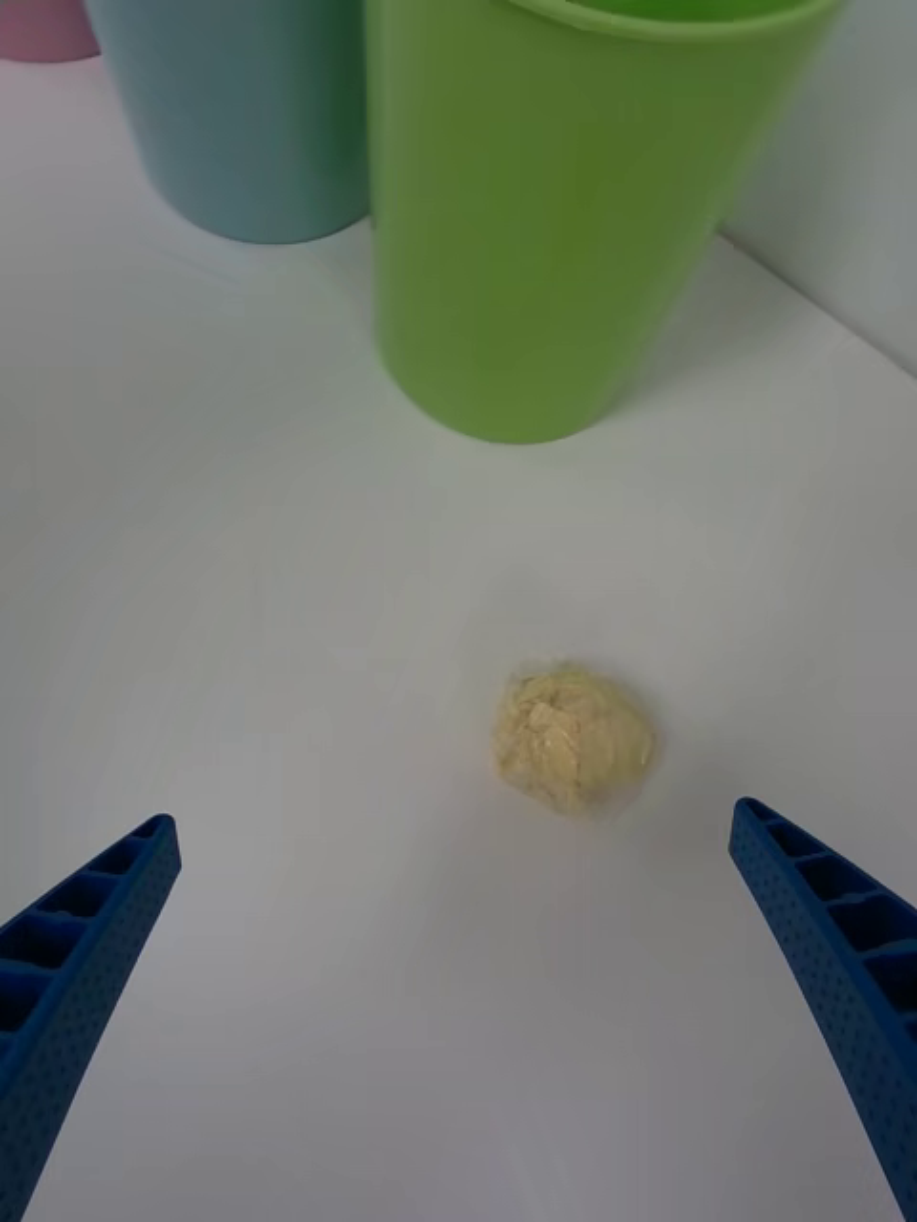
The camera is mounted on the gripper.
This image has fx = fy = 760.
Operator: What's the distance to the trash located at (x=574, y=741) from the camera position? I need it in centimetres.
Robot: Roughly 29.7 centimetres.
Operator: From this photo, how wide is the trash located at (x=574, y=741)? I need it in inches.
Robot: Roughly 2.7 inches.
